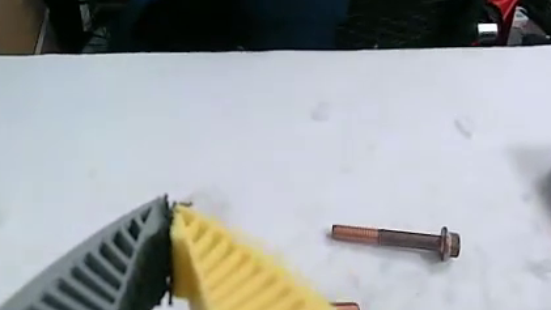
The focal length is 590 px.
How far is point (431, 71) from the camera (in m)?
0.49
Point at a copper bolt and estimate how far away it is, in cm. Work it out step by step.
Location: (444, 245)
Edge pixels: (346, 241), (459, 243)
Apparent span = sqrt((459 - 346)^2 + (243 - 241)^2) = 113 px
True span: about 6.3 cm
Depth = focal length * true span / apparent span = 590 * 6.3 / 113 = 32.9 cm
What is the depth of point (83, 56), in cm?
52.7
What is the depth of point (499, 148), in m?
0.41
